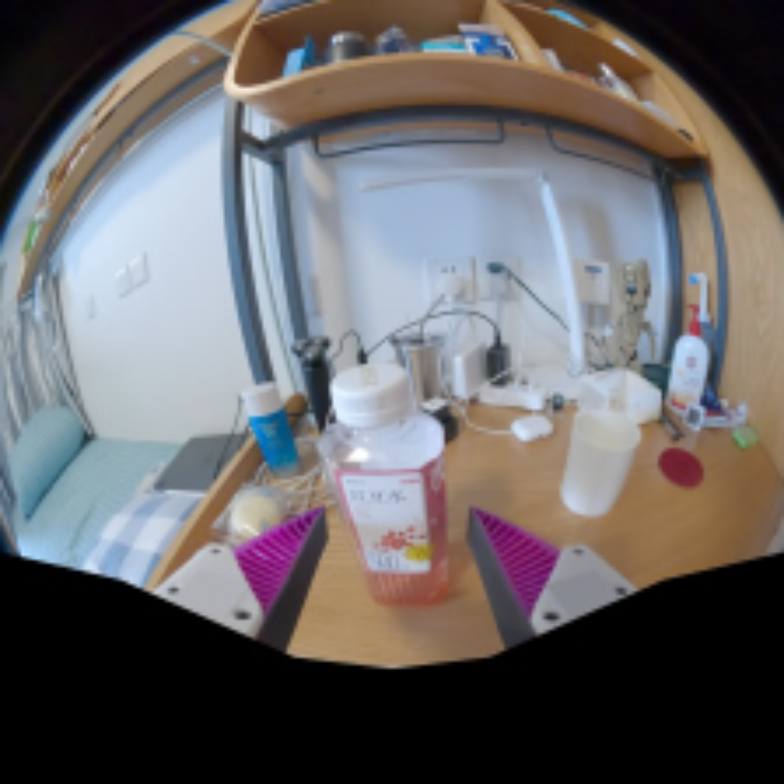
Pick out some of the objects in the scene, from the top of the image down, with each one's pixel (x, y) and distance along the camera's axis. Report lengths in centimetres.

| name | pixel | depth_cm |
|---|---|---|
| white power adapter | [498, 281] | 50.1 |
| white power adapter | [453, 288] | 51.8 |
| black electric shaver | [313, 355] | 39.6 |
| white power adapter | [470, 365] | 45.8 |
| blue bottle | [264, 407] | 33.7 |
| white plastic cup | [603, 446] | 26.8 |
| white plastic container | [383, 456] | 14.0 |
| dark gray laptop | [201, 460] | 58.2 |

